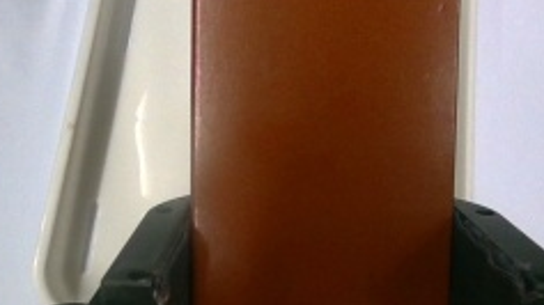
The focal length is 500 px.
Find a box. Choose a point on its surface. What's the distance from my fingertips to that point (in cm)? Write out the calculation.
Where the fingertips would meet: at (307, 241), depth ≈ 11.2 cm
Box: at (322, 168), depth ≈ 7.9 cm
Ahead = object depth − fingertip depth = 7.9 − 11.2 = -3.3 cm
Right of the fingertips ≈ 0.0 cm
Down from the fingertips ≈ -1.4 cm
Distance = √(ahead² + right² + down²) = √((-3.3)² + 0.0² + (-1.4)²) = 3.6 cm
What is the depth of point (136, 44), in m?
0.264
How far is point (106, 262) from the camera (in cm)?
24.5
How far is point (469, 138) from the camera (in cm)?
27.0
